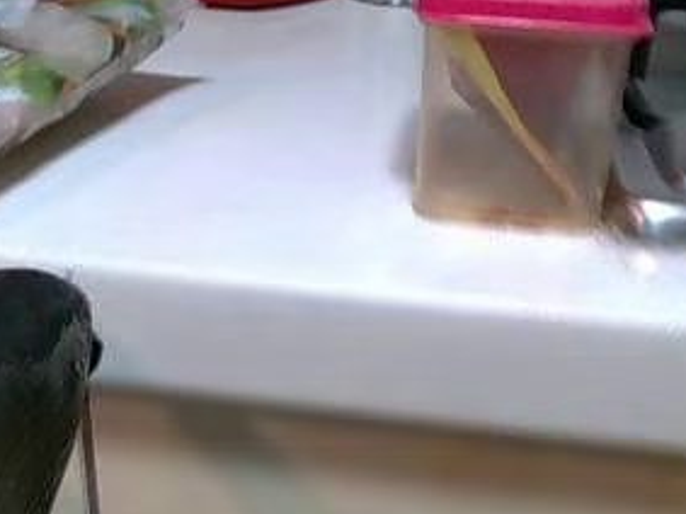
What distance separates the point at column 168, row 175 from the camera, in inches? about 12.4 in
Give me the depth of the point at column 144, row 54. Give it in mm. about 371 mm
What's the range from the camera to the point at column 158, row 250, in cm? about 26.4 cm
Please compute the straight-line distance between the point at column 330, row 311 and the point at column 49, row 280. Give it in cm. about 15.5 cm
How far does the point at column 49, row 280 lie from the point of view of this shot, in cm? about 9.8 cm
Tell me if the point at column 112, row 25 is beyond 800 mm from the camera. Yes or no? no
